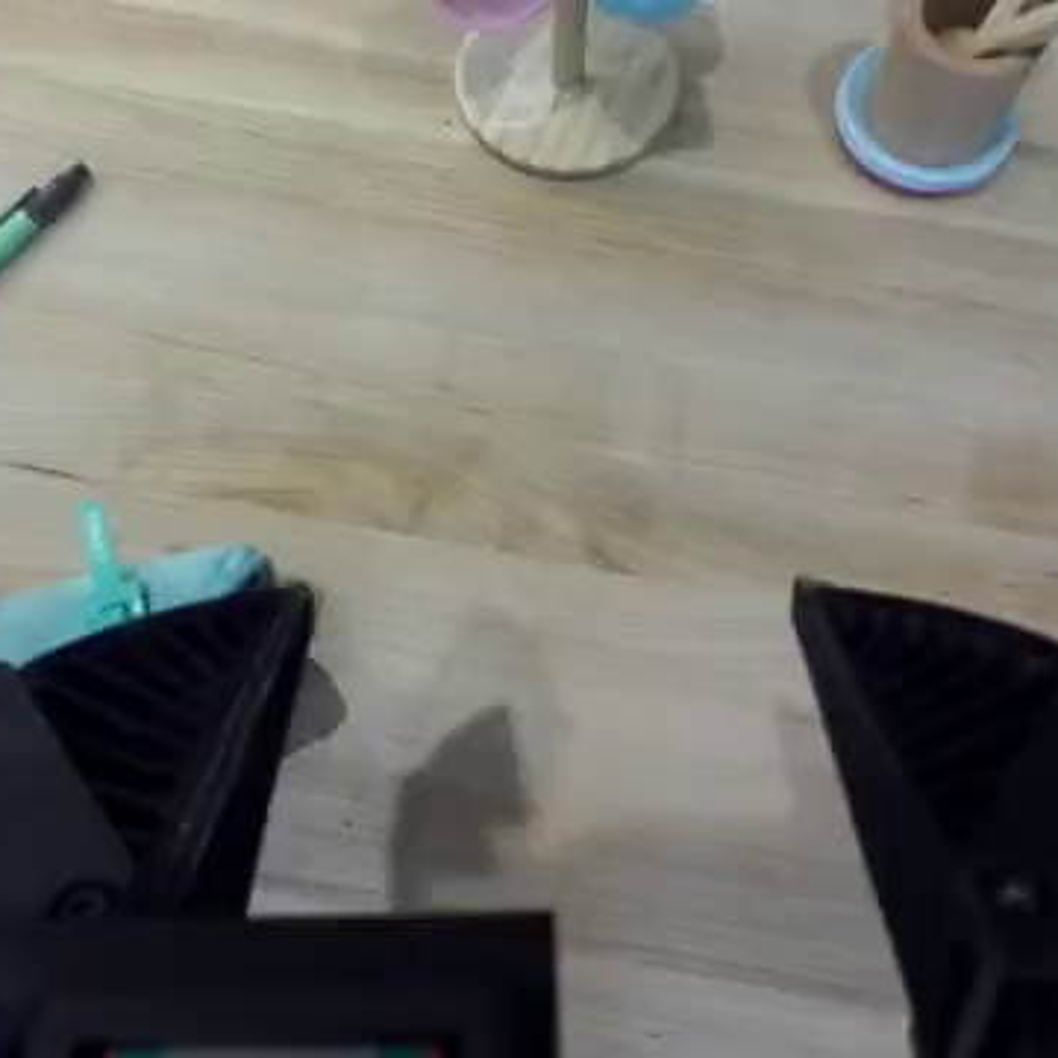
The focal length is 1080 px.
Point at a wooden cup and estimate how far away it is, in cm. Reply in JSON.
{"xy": [941, 101], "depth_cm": 42.8}
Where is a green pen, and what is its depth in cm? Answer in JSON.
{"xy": [45, 201], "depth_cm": 45.6}
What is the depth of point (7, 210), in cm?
46.4
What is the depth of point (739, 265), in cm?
46.1
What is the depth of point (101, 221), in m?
0.462
